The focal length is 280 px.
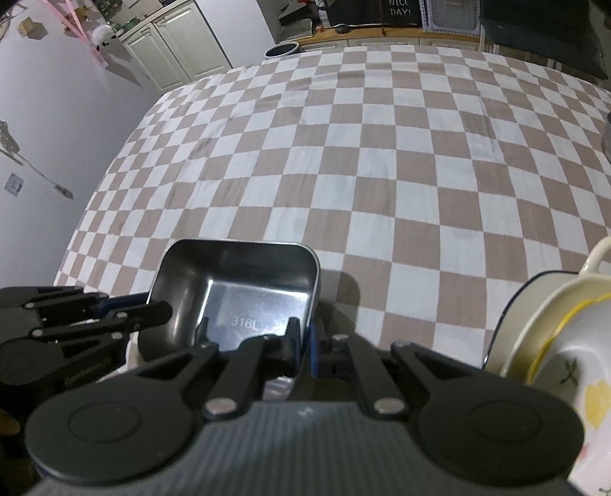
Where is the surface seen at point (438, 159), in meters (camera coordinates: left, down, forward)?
(-0.128, -0.096, 0.241)

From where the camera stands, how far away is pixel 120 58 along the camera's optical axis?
702mm

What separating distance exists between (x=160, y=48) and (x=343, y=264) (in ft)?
8.569

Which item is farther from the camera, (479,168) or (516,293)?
(479,168)

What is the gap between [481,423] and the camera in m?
0.044

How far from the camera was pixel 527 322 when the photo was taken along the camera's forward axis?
0.363ft

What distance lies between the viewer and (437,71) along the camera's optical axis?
0.984 ft

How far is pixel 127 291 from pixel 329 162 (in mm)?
269

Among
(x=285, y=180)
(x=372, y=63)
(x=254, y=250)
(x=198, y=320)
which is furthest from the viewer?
(x=372, y=63)

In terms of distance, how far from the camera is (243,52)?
1689mm

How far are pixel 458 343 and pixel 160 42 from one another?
2680 mm

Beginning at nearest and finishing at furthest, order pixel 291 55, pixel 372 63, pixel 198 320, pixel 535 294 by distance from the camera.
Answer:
pixel 535 294 → pixel 198 320 → pixel 372 63 → pixel 291 55

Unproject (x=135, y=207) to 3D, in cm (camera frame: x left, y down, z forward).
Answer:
(24.3, -7.3, 34.6)

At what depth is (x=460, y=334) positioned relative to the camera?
176 millimetres

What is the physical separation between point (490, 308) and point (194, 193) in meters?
0.325

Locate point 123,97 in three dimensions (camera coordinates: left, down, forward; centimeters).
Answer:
(68.9, -61.3, 77.7)

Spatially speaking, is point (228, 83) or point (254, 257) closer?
point (254, 257)

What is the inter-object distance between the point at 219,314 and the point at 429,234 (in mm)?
180

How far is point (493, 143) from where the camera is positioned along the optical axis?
0.758ft

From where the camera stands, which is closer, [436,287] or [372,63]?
[436,287]

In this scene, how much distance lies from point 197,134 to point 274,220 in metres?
0.234

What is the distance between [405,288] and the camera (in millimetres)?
202

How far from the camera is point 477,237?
201mm
